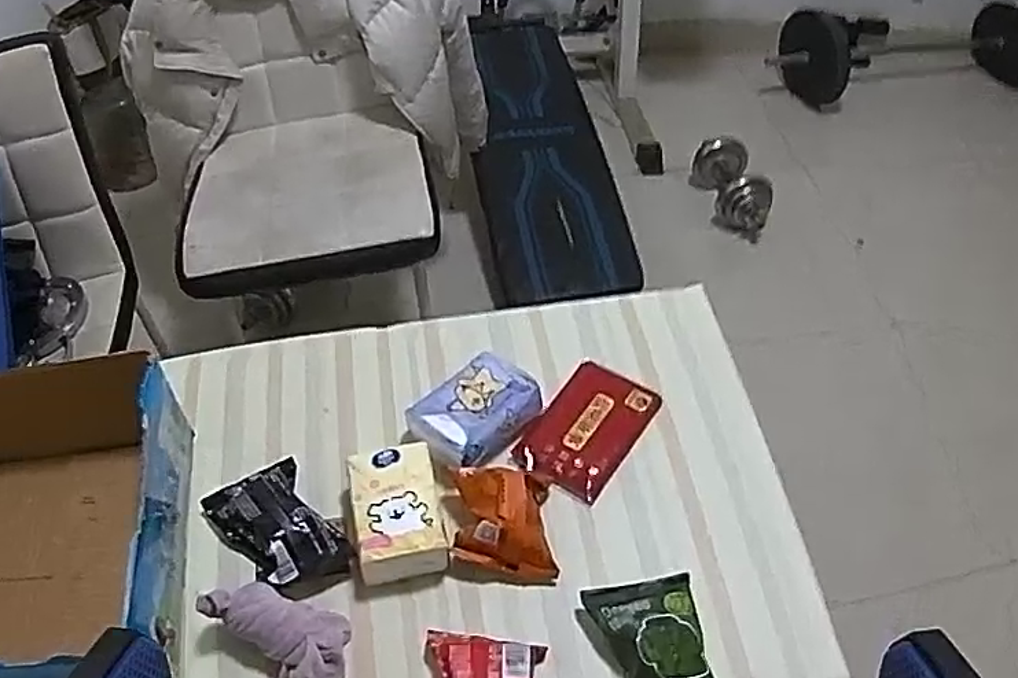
What is the length of the yellow tissue pack at (397, 519) at its widest or tallest, whichever is longer, in metres? A rough figure will do.
around 0.10 m
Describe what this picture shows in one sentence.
Several colorful packets and a bundled purple cloth-like item lie on a striped table beside an open cardboard box, with padded chairs, a bench and weights on the floor behind.
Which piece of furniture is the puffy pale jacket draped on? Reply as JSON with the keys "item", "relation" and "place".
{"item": "puffy pale jacket", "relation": "on", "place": "chair"}
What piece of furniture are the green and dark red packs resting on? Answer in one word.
Table
